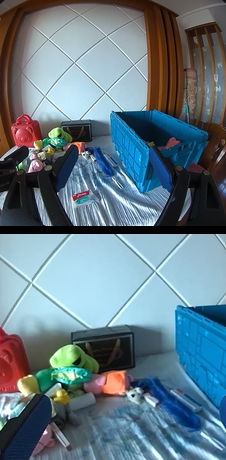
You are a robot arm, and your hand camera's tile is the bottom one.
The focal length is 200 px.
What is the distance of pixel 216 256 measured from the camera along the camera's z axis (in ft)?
3.144

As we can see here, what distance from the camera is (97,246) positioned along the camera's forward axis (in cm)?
85.8

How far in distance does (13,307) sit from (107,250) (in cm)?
52.7

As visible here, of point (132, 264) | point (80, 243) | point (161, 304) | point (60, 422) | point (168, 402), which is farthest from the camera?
point (161, 304)

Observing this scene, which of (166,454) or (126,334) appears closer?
(166,454)

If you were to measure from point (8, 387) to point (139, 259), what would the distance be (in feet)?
2.754

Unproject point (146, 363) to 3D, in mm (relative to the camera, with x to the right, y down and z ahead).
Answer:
(165, 79, 997)

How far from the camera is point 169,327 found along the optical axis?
3.523 ft

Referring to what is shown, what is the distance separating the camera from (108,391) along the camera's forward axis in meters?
0.757

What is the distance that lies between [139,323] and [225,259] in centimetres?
64.3

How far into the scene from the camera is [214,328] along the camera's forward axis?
1.766 feet

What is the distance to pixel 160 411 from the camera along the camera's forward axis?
0.672 metres

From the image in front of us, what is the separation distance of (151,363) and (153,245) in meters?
0.581

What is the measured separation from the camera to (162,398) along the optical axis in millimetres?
700

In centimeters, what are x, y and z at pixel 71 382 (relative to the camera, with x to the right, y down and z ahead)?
(-15.1, 13.0, 72.5)

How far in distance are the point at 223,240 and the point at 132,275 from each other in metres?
0.592

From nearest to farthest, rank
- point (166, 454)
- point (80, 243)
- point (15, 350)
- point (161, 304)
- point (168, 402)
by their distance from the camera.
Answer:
point (166, 454) < point (168, 402) < point (15, 350) < point (80, 243) < point (161, 304)

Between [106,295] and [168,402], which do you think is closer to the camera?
[168,402]

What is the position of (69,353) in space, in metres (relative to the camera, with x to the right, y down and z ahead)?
(-0.158, 0.024, 0.731)

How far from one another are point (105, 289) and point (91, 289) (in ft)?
0.217

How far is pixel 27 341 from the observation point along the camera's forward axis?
0.968 metres

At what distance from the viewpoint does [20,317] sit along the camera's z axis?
0.919m

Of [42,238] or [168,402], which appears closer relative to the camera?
[168,402]
